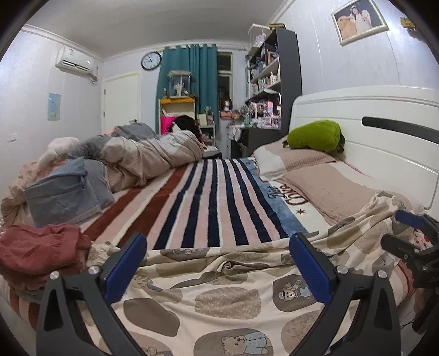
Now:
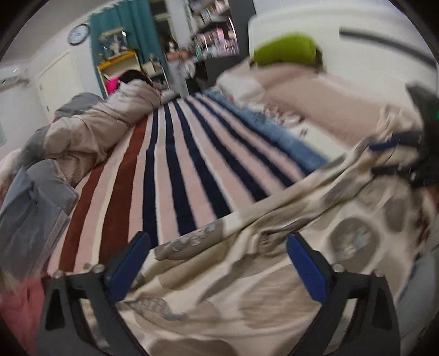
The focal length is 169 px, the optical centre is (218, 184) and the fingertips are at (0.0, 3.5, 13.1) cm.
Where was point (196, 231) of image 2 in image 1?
[191, 248]
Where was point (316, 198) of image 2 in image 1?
[277, 254]
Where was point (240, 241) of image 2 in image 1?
[214, 262]
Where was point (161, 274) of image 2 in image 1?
[158, 264]
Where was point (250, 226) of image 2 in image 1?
[223, 256]
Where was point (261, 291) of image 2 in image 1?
[214, 294]
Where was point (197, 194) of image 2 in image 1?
[202, 233]
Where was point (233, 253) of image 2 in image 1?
[207, 267]
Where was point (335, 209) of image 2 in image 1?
[292, 266]
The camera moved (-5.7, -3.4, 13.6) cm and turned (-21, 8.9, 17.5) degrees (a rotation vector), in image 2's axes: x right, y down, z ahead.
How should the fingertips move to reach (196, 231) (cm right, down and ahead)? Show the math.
In image 1: (191, 248)
Lens distortion: too large to triangulate
Estimated depth: about 22.1 cm
Right of the camera: about -3.0 cm
Down from the camera: about 6.4 cm
From the fingertips = (right, down, depth) - fingertips = (-3.0, 6.4, 22.1) - (0.0, 3.5, 13.1) = (-3.0, 2.9, 9.0) cm
If I closed now, would that point be between the fingertips? no
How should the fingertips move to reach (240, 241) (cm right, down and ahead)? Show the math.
In image 1: (214, 262)
Lens distortion: too large to triangulate
Estimated depth: about 20.4 cm
Right of the camera: about 2.7 cm
Down from the camera: about 7.4 cm
From the fingertips = (right, down, depth) - fingertips = (2.7, 7.4, 20.4) - (0.0, 3.5, 13.1) = (2.7, 3.9, 7.3) cm
If I closed now, would that point be between the fingertips? no
